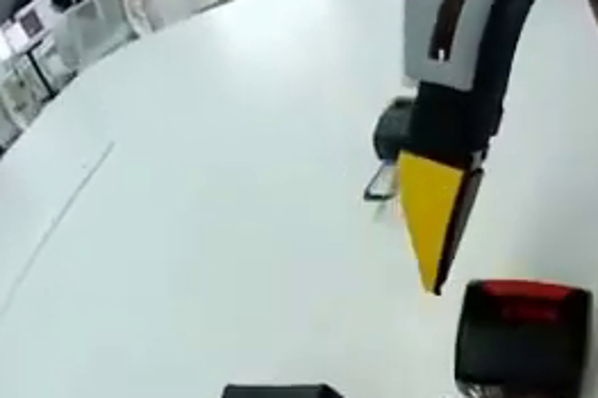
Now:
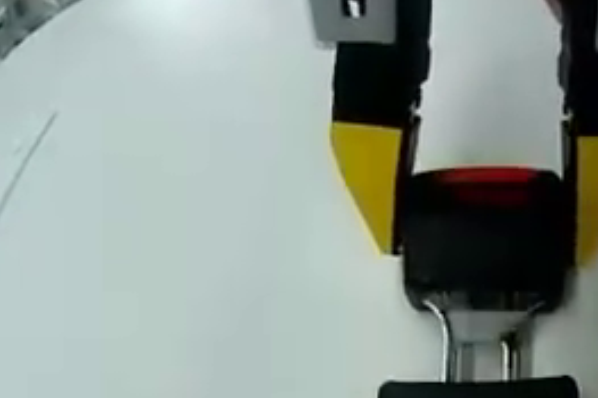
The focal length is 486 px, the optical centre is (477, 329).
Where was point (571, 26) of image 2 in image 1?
moved
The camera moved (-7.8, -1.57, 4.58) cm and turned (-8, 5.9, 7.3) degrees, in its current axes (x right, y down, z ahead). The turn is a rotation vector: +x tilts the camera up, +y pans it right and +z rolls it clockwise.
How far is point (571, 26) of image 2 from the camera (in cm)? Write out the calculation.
Match in image 1: it moved, so can't triangulate
Depth: about 11.2 cm
